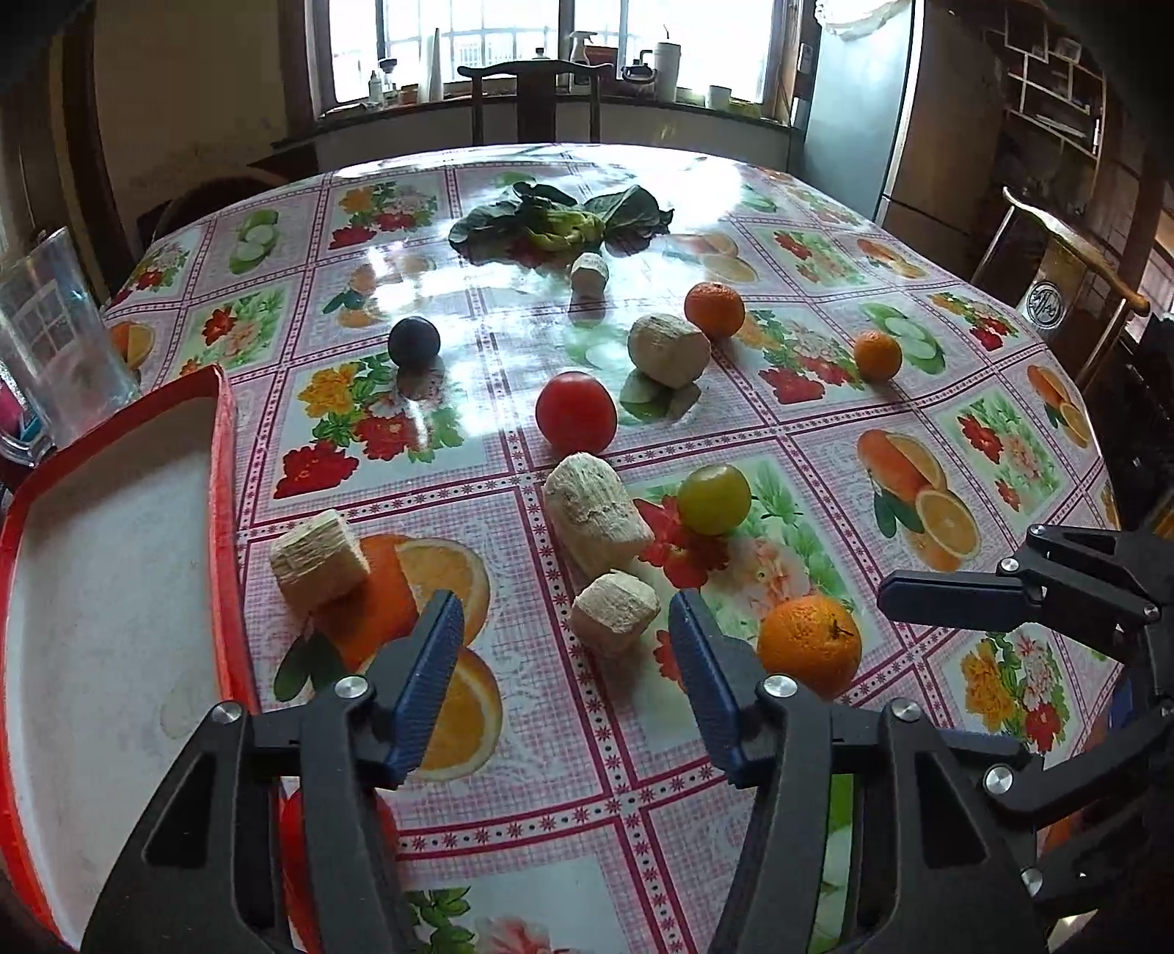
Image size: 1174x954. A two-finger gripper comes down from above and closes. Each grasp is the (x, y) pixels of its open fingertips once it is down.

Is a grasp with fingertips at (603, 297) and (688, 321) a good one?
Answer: No

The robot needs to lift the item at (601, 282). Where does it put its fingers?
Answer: [[554, 281], [623, 289]]

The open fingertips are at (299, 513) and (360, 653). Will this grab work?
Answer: Yes

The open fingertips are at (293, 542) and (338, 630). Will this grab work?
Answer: Yes

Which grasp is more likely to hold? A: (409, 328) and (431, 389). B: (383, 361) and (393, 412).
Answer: A

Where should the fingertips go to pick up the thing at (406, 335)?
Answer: [[377, 342], [466, 368]]

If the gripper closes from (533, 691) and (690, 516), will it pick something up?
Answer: No

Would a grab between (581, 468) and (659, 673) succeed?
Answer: Yes

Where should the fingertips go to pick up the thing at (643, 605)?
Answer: [[531, 575], [680, 547]]

